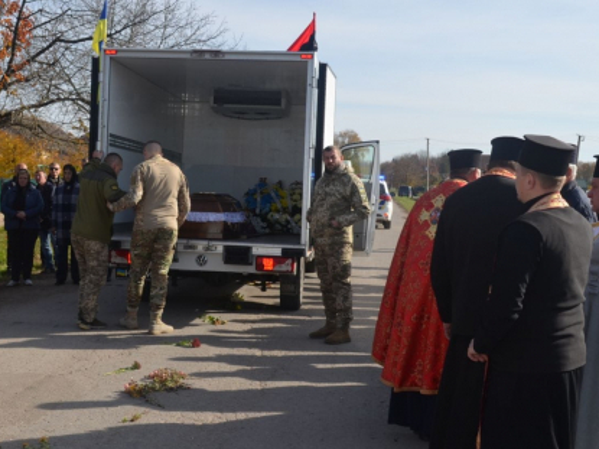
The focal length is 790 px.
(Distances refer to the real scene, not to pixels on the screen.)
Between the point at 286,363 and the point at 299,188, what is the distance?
15.9ft

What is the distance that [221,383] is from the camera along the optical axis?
22.2 ft

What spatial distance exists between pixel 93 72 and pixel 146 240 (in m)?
2.45

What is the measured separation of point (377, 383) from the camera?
6998 millimetres

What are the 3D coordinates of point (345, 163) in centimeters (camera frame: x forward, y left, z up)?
(851, -50, 65)

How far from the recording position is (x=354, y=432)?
566 cm

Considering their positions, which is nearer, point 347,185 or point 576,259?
point 576,259

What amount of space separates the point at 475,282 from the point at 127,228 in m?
7.04

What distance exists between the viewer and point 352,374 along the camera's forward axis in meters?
7.25

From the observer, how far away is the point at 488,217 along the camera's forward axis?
4223 mm

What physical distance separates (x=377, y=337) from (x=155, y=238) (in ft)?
11.4

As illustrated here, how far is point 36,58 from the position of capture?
22.9 meters

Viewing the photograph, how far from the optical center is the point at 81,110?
76.0 feet

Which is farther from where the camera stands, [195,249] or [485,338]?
[195,249]

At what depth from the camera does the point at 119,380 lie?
662cm

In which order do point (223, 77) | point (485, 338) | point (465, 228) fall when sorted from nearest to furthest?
1. point (485, 338)
2. point (465, 228)
3. point (223, 77)

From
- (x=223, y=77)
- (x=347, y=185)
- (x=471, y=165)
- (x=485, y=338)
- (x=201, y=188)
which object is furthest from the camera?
(x=201, y=188)

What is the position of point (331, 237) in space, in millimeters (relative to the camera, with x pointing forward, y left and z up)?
(8349, -333, -136)

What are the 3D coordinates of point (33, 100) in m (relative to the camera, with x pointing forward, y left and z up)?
(23.36, 8.04, 3.76)

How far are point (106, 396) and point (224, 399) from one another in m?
0.94

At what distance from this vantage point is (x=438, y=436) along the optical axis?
4.07 metres

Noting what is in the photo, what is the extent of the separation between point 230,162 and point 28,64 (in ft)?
41.3

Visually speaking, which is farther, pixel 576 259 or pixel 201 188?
pixel 201 188
